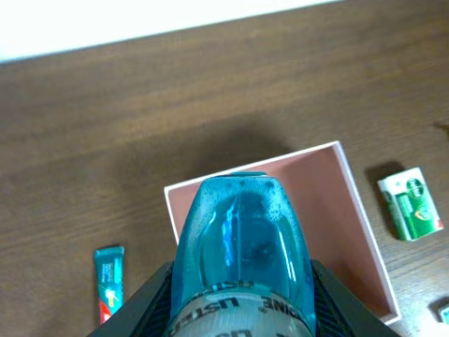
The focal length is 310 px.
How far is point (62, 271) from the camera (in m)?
0.350
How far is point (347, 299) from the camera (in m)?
0.068
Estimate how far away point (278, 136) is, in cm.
42.4
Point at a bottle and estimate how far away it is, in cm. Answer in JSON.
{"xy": [241, 270], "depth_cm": 7.3}
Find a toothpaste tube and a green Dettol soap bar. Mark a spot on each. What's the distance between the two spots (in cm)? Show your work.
Toothpaste tube: at (108, 256), depth ≈ 35.3 cm
Green Dettol soap bar: at (404, 187), depth ≈ 40.3 cm
Offset across the image ≈ 37.9 cm
Depth offset = 40.3 - 35.3 = 5.0 cm
Straight-line distance = sqrt(offset across the image^2 + depth offset^2) = sqrt(37.9^2 + 5.0^2) = 38.2 cm
